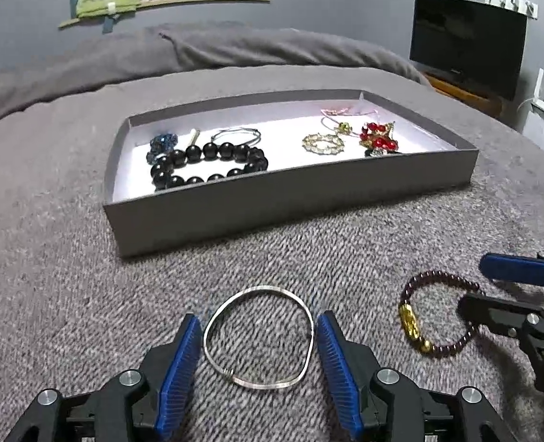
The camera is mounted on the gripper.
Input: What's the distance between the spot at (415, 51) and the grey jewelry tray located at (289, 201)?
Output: 1771 millimetres
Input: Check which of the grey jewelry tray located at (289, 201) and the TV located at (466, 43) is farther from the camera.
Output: The TV
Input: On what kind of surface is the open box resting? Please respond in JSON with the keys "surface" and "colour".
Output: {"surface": "woven fabric", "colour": "grey"}
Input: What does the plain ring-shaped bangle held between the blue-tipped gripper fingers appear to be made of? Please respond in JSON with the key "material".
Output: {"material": "metal"}
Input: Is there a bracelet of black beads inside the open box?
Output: Yes, there is.
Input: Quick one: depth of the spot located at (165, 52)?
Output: 652 millimetres
